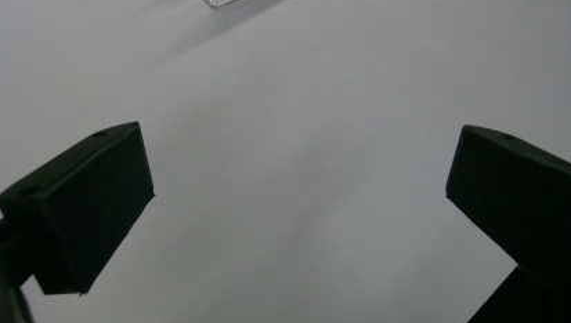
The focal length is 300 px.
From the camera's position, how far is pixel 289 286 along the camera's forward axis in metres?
0.171

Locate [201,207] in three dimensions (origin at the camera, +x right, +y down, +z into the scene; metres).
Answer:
(-0.053, 0.029, 0.188)

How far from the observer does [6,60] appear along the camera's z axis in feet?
0.755

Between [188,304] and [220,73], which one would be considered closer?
[188,304]

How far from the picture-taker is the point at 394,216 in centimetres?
19.1

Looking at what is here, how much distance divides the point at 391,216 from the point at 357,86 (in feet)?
0.337

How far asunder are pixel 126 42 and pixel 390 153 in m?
0.226

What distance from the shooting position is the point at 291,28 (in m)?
0.257

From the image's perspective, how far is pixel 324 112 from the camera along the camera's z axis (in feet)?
0.725

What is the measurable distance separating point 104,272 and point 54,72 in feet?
0.532

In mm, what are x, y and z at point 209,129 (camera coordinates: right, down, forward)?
(-54, -23, 212)

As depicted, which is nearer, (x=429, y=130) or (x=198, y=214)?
(x=198, y=214)

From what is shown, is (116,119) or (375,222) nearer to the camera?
(375,222)

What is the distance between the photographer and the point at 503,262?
0.181 m

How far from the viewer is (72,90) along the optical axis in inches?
8.69

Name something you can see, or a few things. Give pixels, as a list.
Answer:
- organizer (219, 3)

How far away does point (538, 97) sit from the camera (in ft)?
0.769

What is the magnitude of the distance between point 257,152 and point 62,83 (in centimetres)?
15.9
